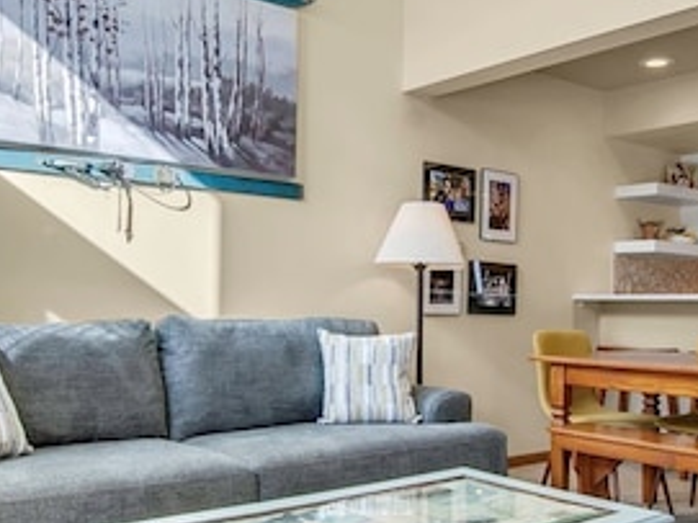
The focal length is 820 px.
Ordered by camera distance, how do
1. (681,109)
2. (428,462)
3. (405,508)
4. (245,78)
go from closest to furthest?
(405,508), (428,462), (245,78), (681,109)

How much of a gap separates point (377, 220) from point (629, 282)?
223 centimetres

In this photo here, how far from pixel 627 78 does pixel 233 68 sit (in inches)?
109

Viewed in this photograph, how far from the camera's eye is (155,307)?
136 inches

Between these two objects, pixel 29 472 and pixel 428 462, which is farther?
pixel 428 462

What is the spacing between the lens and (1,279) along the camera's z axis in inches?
120

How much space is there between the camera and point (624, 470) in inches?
188

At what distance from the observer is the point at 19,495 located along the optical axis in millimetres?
2093

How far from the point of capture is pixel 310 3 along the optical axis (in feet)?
13.2

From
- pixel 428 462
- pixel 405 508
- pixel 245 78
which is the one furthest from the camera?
pixel 245 78

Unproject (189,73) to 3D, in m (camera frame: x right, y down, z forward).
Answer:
(-0.71, -0.82, 3.59)

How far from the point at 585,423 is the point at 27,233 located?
2.45 m

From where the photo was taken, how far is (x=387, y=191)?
433 centimetres

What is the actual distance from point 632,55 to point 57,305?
3.48 metres

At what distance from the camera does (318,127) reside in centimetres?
406

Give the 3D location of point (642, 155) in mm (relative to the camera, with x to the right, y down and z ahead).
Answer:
(2029, -725, 5852)

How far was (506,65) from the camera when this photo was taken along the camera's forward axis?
12.9ft

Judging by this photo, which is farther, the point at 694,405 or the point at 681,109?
the point at 681,109

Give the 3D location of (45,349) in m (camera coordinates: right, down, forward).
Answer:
(-1.07, 0.31, 2.79)

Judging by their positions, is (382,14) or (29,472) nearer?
(29,472)

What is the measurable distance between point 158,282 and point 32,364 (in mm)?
814

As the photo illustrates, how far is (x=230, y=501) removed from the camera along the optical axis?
2.49 metres

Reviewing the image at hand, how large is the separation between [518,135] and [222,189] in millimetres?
2124
